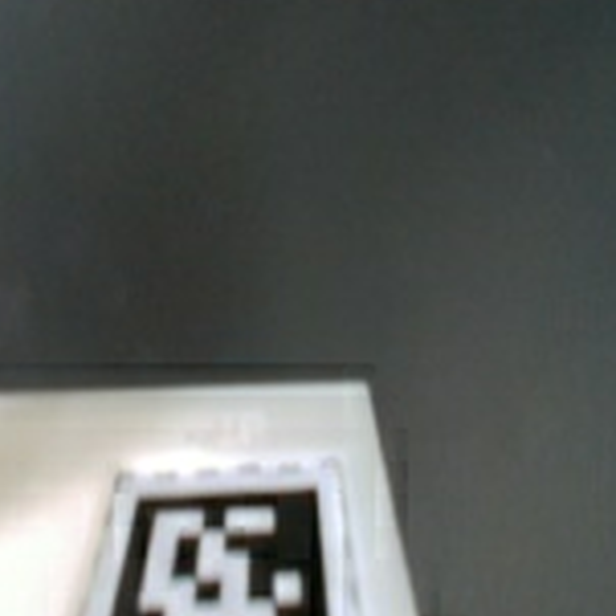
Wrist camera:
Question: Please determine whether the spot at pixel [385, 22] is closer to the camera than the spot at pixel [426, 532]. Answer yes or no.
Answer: yes

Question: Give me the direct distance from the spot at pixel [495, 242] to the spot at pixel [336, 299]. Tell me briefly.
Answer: Around 37 millimetres, point to point.

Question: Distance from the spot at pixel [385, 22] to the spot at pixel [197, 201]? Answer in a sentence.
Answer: They're about 47 millimetres apart.

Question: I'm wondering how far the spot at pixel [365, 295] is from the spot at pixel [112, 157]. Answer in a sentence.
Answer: My estimate is 60 millimetres.

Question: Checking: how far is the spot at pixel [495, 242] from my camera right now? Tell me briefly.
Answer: 148 millimetres from the camera.

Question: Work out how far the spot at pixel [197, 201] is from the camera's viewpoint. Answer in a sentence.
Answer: I'd estimate 144 millimetres.

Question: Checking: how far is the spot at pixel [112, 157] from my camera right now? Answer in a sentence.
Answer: I'd estimate 141 millimetres.

